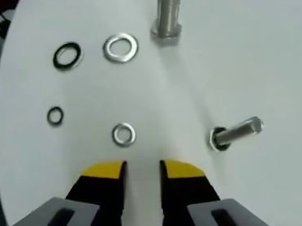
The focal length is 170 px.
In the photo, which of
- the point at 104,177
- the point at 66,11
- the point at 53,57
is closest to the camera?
the point at 104,177

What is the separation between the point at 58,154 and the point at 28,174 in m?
0.04

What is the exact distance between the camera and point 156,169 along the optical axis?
13.0 cm

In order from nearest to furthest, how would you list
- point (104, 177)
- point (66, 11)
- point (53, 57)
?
1. point (104, 177)
2. point (53, 57)
3. point (66, 11)

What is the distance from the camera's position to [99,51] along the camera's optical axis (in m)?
0.16

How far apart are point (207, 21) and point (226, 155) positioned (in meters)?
0.15

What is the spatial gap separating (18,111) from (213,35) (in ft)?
0.74

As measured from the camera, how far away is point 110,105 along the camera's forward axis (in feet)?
0.47

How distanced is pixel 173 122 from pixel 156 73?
0.05 metres

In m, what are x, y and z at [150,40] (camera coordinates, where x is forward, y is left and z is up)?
(0.164, 0.000, 0.073)

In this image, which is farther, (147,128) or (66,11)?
(66,11)

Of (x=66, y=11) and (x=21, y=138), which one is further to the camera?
(x=66, y=11)

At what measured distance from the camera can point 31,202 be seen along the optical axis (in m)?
0.12

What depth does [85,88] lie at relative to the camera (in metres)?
0.15

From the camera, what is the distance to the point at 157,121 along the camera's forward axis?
0.463 ft

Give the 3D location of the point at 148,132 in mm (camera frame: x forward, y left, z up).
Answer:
(139, 1, -16)

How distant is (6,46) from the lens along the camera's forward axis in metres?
0.17

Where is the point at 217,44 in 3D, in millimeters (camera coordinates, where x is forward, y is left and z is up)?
(165, -72, 70)

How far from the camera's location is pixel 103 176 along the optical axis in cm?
8.5

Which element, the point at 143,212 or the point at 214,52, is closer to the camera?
the point at 143,212

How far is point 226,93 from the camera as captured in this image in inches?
5.85

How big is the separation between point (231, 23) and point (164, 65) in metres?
0.11

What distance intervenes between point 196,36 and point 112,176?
0.16 m
